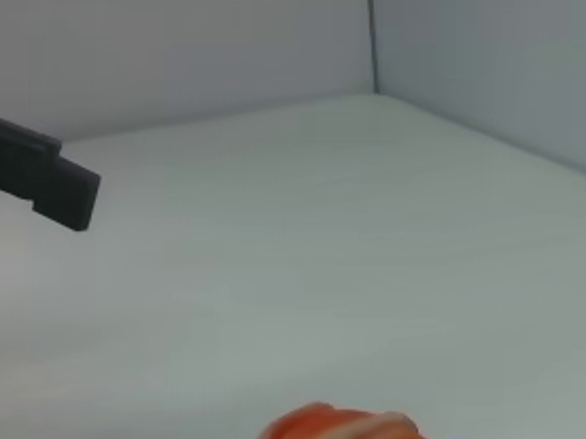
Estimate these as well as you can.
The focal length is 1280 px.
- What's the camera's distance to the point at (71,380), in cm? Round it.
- 54 cm
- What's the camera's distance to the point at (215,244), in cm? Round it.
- 69 cm
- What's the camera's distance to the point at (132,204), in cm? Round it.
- 77 cm
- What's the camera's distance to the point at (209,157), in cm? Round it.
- 85 cm
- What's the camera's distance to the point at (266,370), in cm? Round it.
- 53 cm
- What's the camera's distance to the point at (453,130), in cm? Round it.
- 87 cm
